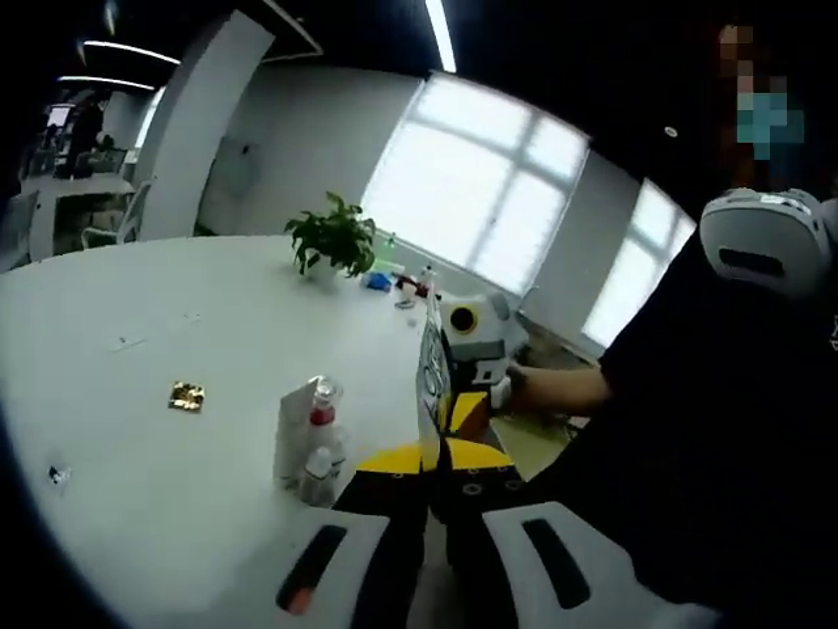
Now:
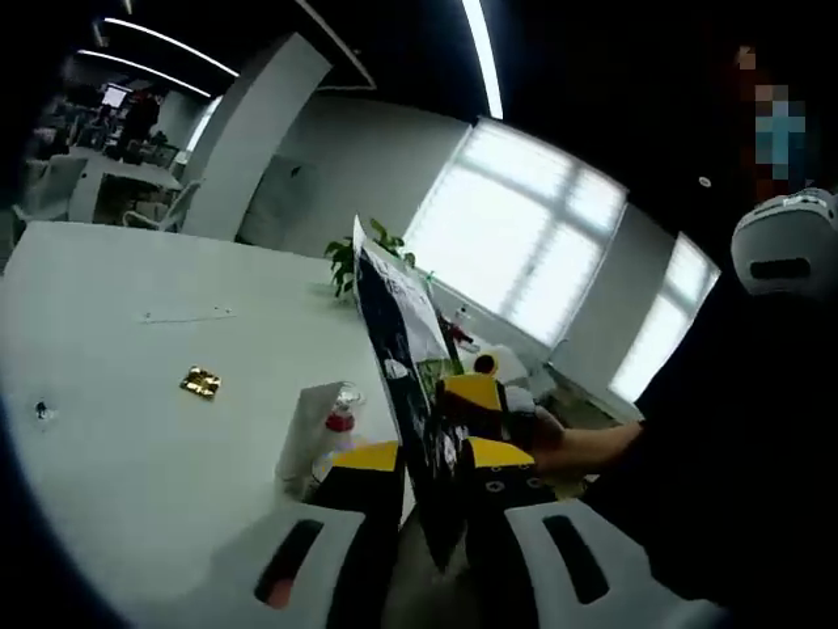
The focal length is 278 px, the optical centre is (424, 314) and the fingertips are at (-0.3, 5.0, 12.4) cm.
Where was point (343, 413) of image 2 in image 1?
[323, 407]
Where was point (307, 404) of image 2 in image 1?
[289, 406]
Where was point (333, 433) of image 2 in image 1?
[317, 427]
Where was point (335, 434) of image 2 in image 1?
[319, 428]
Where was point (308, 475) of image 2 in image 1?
[302, 471]
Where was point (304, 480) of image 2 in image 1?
[299, 476]
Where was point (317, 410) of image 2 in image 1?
[300, 410]
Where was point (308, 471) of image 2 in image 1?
[301, 467]
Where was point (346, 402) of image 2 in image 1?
[324, 397]
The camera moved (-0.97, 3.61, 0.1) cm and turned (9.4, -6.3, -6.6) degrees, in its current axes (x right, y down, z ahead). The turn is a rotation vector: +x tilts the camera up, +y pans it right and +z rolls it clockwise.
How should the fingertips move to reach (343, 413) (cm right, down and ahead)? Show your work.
Match in image 1: (323, 407)
Lens distortion: small
With the camera's turn undone = (323, 407) rotated by (-9.4, 6.3, 6.6) degrees = (338, 445)
Parallax in y = 445 - 413 = 32 px
Pixels from centre = 445 - 314 = 131 px
Depth = (focal length · move down - pixels from centre · move ahead) / parallax = (278 · 3.61 - 131 · 0.1) / 32 = (1003.58 - 13.1) / 32 = 990.48 / 32 = 31.0 cm
Right of the camera ≈ -9.8 cm
Down from the camera ≈ 11.9 cm
Offset = (right, down, depth) - fingertips = (-9.8, 11.9, 31.0) - (-0.3, 5.0, 12.4) = (-9.5, 6.9, 18.6) cm
Would closing now pinch that exact spot? no
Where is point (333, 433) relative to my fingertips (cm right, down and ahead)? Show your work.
Match in image 1: (317, 427)
Lens distortion: noticeable, but triangulation still works here
With the camera's turn undone = (317, 427) rotated by (-9.4, 6.3, 6.6) degrees = (329, 466)
Parallax in y = 466 - 433 = 33 px
Pixels from centre = 466 - 314 = 152 px
Depth = (focal length · move down - pixels from centre · move ahead) / parallax = (278 · 3.61 - 152 · 0.1) / 33 = (1003.58 - 15.2) / 33 = 988.38 / 33 = 30.0 cm
Right of the camera ≈ -11.0 cm
Down from the camera ≈ 14.2 cm
Offset = (right, down, depth) - fingertips = (-11.0, 14.2, 30.0) - (-0.3, 5.0, 12.4) = (-10.7, 9.2, 17.6) cm
Would closing now pinch that exact spot? no
